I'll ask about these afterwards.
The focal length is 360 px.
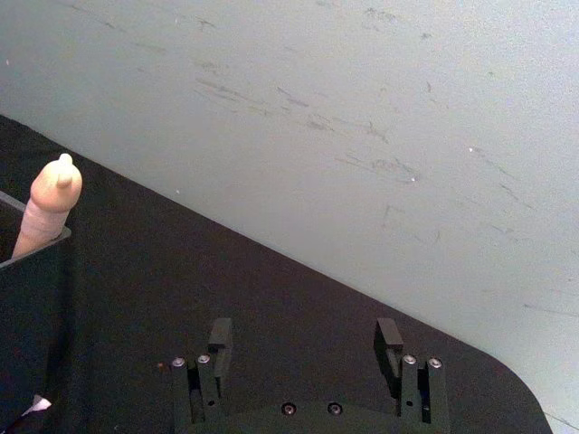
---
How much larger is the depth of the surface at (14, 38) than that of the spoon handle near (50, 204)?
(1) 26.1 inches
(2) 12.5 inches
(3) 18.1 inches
2

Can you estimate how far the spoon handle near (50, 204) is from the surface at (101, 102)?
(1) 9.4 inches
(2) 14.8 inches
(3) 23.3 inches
2

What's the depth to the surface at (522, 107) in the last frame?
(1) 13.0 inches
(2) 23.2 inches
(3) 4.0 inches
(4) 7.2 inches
1

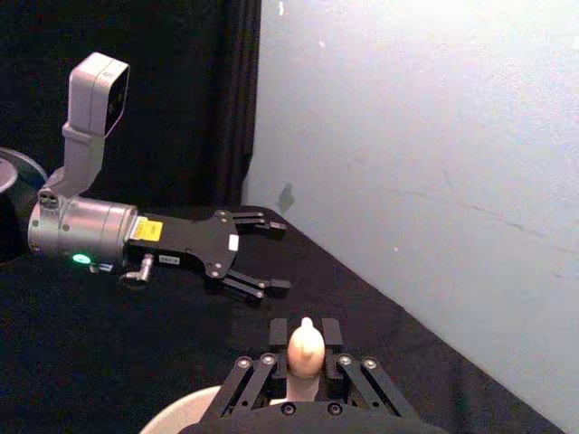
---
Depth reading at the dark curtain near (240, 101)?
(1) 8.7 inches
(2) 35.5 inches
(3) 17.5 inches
2

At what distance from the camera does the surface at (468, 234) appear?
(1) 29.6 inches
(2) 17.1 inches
2

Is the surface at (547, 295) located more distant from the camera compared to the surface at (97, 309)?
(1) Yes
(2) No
2

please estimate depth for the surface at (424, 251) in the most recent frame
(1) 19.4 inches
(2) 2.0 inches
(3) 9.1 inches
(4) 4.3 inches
1

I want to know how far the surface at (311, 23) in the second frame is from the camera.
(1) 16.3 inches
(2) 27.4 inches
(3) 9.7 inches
2

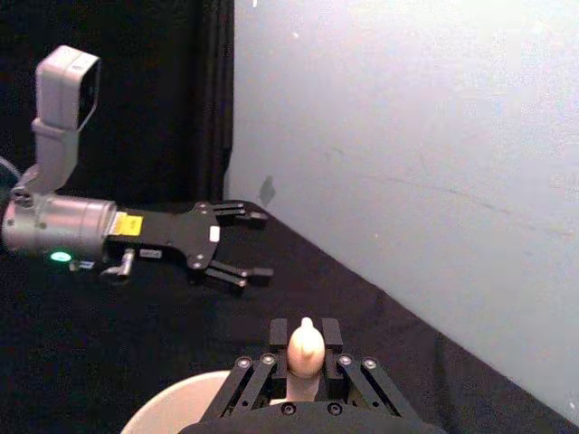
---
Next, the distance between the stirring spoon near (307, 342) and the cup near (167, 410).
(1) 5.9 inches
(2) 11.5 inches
1

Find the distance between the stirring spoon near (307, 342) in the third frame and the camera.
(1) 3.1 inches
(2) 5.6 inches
2

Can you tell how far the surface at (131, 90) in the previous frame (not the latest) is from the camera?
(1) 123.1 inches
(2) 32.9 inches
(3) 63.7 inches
2

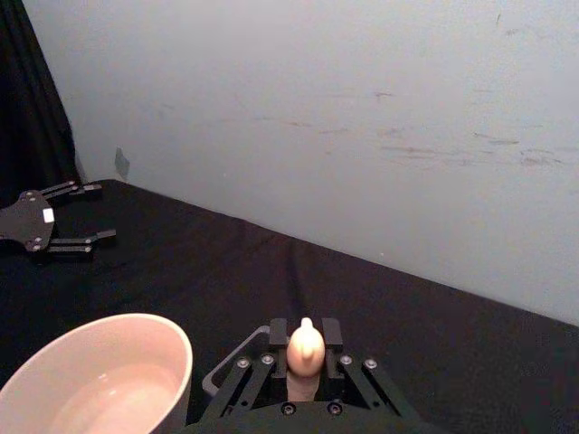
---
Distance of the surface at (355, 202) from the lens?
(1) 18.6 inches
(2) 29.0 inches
1

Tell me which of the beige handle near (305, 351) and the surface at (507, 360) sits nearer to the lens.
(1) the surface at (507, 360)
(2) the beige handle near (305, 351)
2

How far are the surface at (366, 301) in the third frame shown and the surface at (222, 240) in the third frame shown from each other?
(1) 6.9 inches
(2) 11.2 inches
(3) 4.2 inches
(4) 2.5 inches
2

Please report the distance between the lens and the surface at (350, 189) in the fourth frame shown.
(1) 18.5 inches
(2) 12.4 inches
1

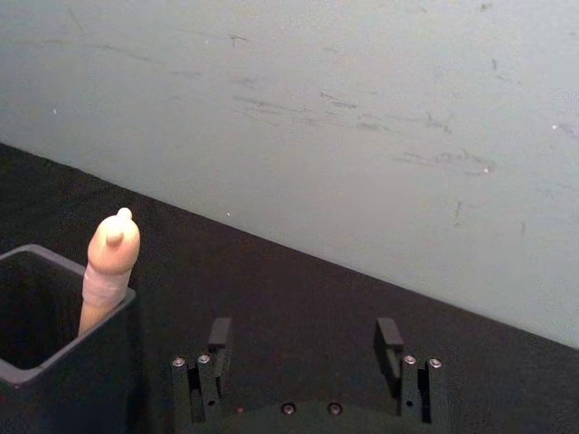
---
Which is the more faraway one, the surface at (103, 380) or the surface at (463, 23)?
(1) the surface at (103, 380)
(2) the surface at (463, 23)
2

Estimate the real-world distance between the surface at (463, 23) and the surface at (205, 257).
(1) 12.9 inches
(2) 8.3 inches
1

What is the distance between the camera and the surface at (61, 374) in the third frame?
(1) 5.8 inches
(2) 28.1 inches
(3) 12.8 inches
3

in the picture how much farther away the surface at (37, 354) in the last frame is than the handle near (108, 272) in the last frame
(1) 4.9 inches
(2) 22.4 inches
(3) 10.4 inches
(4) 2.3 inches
4

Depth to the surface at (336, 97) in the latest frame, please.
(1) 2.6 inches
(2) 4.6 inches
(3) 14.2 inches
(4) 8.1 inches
3

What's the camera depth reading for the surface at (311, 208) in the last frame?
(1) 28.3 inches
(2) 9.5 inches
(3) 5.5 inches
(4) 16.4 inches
4

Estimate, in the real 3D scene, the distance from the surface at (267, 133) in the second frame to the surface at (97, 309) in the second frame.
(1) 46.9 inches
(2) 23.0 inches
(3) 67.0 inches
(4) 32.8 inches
2

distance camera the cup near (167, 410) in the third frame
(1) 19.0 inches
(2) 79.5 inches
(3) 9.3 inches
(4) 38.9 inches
3

